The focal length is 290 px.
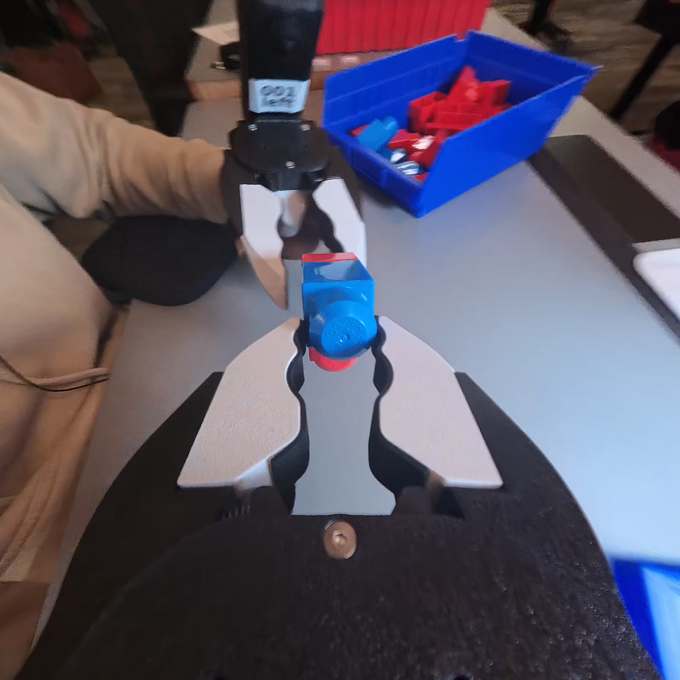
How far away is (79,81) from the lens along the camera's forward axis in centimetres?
248.6

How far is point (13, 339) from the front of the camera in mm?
227

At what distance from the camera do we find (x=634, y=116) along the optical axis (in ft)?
6.553

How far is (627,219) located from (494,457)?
496 mm

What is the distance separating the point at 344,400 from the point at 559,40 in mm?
4185

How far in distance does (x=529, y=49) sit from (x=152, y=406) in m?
0.666

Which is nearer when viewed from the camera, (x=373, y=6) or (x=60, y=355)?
(x=60, y=355)

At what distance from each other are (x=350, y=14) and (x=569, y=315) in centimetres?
71.4

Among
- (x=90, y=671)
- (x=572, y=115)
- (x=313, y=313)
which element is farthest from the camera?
(x=572, y=115)

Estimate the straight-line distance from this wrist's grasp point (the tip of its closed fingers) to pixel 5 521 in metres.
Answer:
0.287

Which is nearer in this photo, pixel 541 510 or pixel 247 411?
pixel 541 510

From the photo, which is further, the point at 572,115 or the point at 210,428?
the point at 572,115

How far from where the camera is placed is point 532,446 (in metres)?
0.070

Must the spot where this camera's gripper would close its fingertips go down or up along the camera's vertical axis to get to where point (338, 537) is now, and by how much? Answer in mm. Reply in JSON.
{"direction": "down", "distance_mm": 44}

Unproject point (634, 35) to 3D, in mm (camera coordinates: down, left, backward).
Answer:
(-2970, -2873, -2786)

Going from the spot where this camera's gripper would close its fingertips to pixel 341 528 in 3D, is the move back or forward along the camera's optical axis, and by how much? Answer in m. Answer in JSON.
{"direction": "back", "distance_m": 0.092}

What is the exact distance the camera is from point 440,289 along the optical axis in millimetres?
325

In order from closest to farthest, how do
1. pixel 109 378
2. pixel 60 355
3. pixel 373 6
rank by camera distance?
pixel 60 355 < pixel 109 378 < pixel 373 6

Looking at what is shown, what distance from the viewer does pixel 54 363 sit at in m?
0.252

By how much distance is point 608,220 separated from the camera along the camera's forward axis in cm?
37.5

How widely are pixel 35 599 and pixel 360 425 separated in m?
0.277

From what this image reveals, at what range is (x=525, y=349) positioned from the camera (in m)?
0.285

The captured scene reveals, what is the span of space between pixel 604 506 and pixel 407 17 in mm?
870

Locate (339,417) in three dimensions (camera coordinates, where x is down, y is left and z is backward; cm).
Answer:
(6.9, 0.0, -25.5)

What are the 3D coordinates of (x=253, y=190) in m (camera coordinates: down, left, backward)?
(-0.107, 0.062, -0.204)

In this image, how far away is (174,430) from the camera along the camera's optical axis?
7.4cm

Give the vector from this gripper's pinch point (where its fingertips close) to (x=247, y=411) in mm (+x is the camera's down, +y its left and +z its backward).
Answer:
(28, 26, 65)
